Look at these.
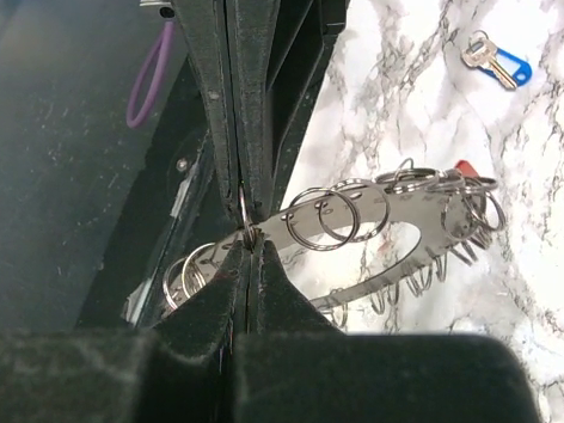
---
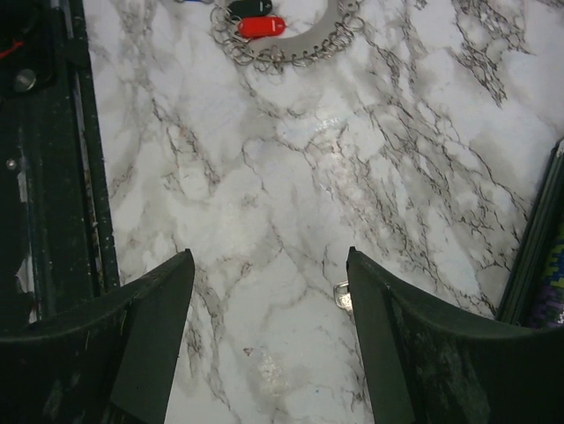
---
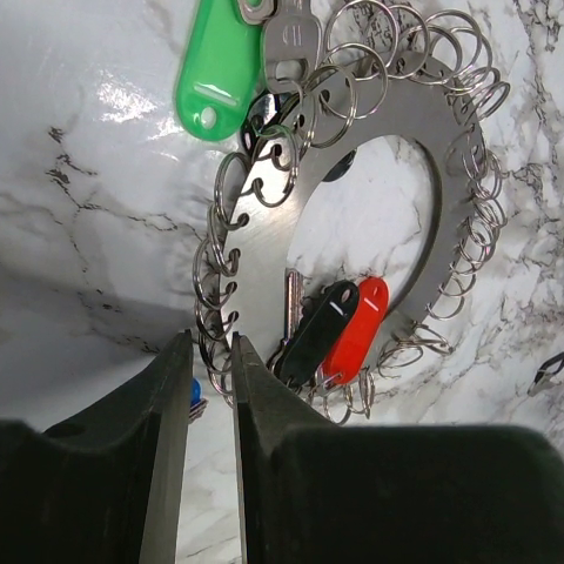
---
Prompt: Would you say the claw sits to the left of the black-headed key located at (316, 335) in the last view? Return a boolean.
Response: true

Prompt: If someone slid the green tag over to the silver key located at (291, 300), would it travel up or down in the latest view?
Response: down

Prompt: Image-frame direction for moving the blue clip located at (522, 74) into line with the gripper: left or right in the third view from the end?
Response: left

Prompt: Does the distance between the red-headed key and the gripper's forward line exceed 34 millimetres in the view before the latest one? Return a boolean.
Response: false

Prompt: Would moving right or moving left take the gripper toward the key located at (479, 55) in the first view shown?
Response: right

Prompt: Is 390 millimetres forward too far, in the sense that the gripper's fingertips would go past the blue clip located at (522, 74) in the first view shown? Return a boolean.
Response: true

